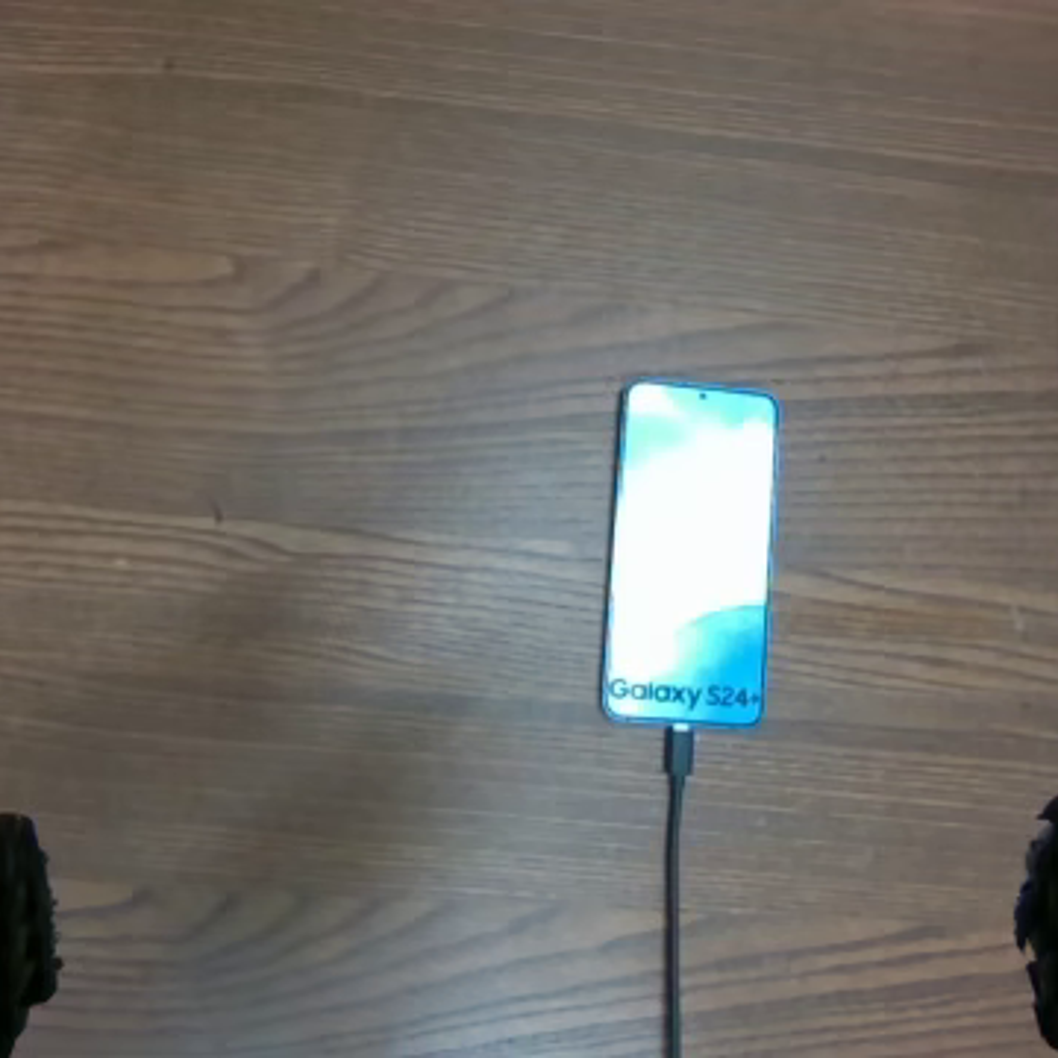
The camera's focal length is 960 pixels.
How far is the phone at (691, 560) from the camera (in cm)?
44.6
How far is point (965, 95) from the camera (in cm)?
49.3
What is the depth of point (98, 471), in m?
0.429
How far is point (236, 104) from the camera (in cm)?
45.3
